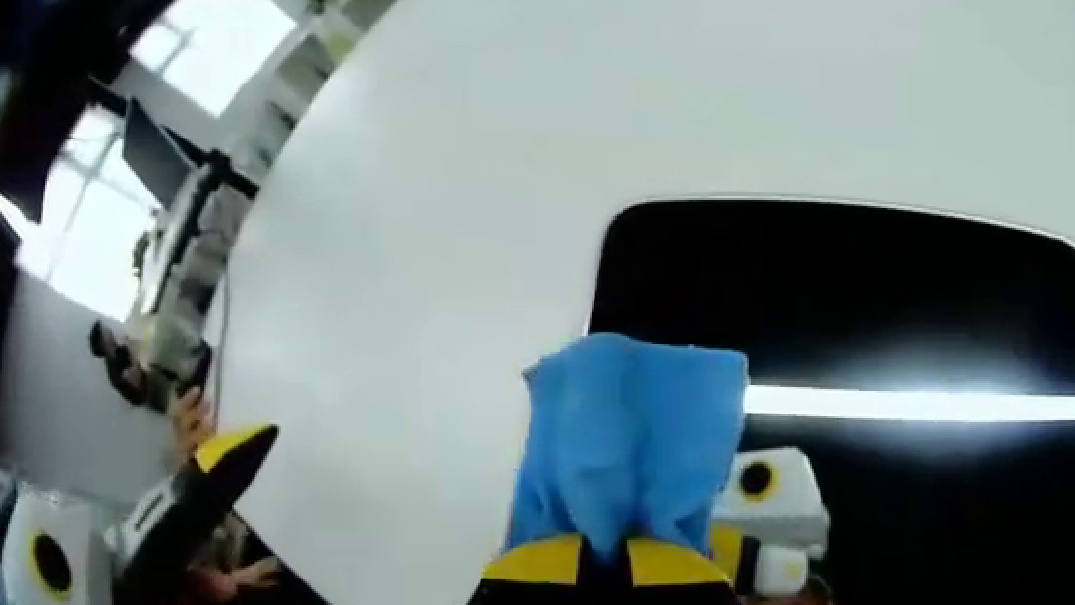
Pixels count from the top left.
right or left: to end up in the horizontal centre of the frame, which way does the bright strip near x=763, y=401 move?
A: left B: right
A
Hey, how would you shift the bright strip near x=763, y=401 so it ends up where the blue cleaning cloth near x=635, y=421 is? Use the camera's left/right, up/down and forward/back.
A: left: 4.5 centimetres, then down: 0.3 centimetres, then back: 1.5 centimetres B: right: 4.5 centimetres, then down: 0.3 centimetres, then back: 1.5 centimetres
A
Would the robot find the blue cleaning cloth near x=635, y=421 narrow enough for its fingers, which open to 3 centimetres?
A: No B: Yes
A
